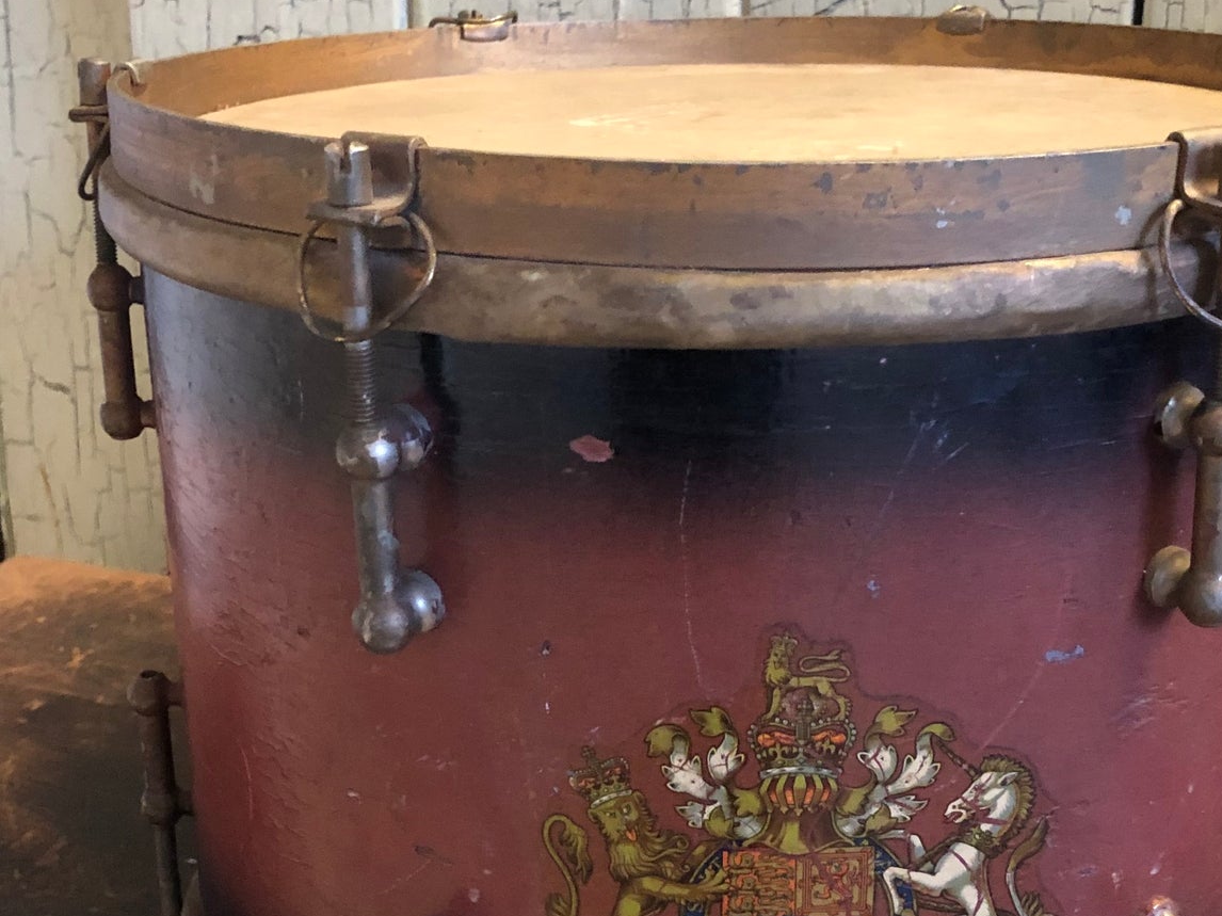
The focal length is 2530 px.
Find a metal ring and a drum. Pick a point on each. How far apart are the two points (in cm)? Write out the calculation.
Metal ring: at (384, 316), depth ≈ 67.2 cm
Drum: at (753, 643), depth ≈ 69.9 cm
Gap across the image ≈ 13.2 cm
Depth gap = 69.9 - 67.2 = 2.7 cm
Total distance = sqrt(gap across the image^2 + depth gap^2) = sqrt(13.2^2 + 2.7^2) = 13.5 cm
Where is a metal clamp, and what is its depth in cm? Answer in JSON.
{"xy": [366, 416], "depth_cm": 67.8}
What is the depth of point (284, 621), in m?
0.751
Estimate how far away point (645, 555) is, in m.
0.698
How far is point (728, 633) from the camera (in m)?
0.699
